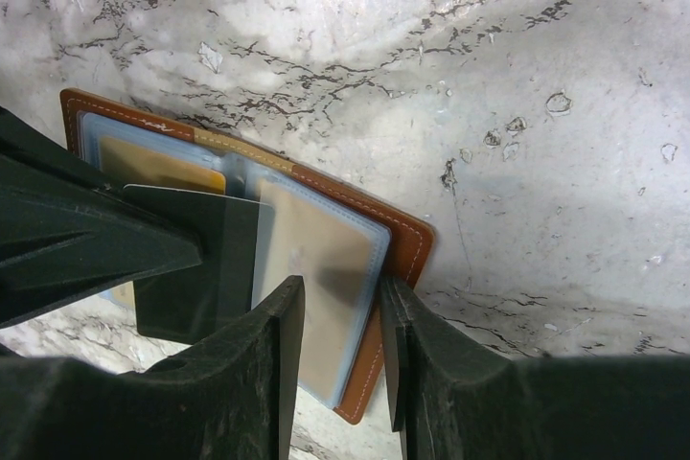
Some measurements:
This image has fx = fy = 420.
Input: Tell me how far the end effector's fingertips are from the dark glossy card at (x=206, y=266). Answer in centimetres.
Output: 6.1 centimetres
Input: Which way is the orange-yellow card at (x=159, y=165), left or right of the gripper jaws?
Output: left
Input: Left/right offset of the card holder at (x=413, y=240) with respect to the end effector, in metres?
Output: 0.024 metres right
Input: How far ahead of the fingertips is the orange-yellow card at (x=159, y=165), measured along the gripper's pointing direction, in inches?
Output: 1.6 inches
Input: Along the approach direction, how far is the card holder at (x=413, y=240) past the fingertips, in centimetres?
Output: 0.7 centimetres
